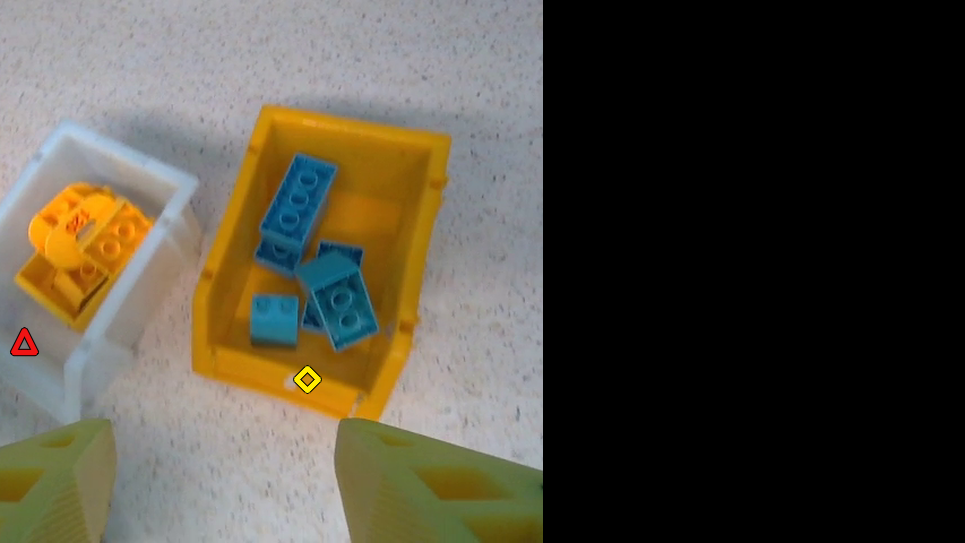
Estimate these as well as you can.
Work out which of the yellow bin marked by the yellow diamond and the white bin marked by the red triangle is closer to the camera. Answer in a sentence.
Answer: Looking at the yellow bin marked by the yellow diamond and the white bin marked by the red triangle, the camera sits closer to the yellow bin.
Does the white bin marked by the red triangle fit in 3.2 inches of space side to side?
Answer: No
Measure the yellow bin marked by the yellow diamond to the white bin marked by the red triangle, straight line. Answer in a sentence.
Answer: The estimated distance from the white bin marked by the red triangle to the yellow bin marked by the yellow diamond is 8.7 inches.
